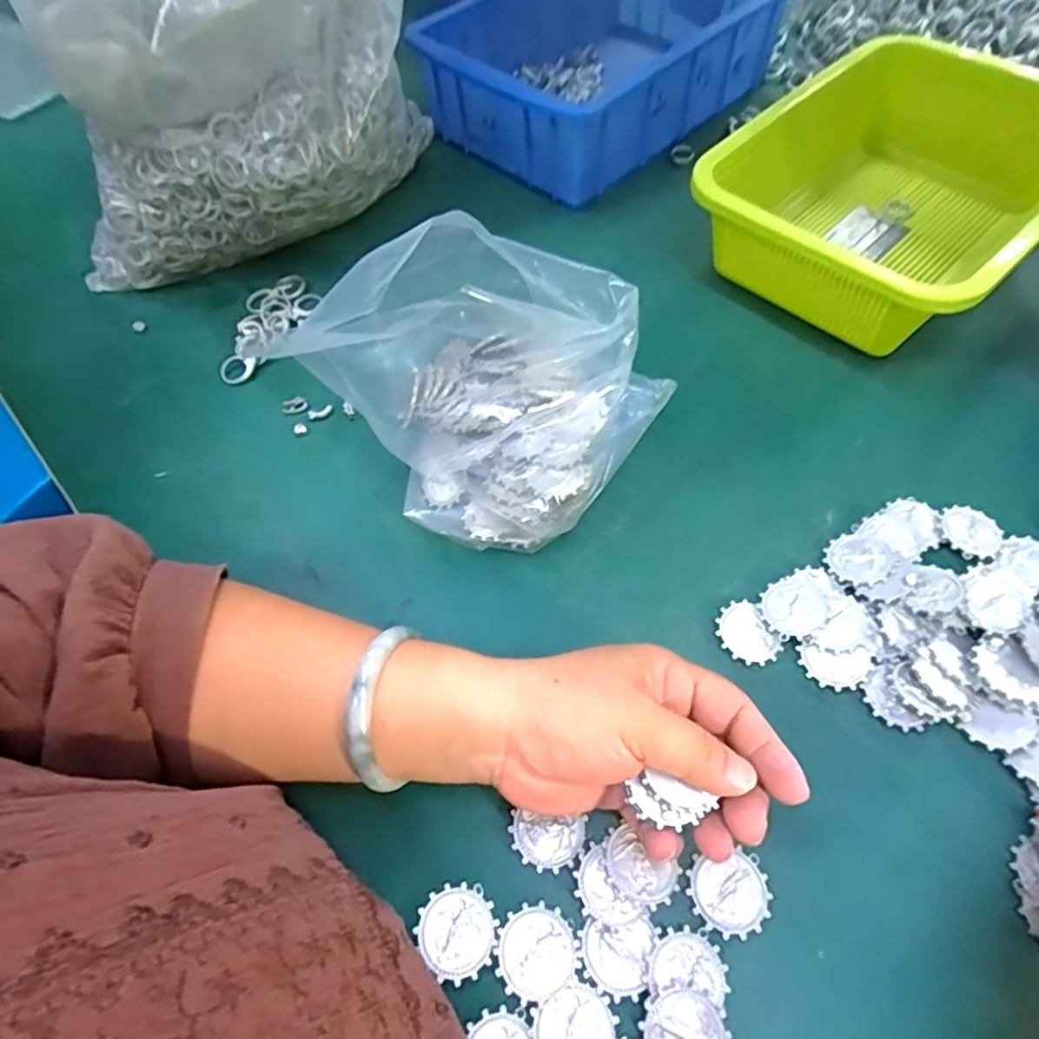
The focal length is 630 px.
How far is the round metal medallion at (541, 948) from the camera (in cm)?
25.6
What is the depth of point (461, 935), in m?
0.26
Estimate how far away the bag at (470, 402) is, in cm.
34.3
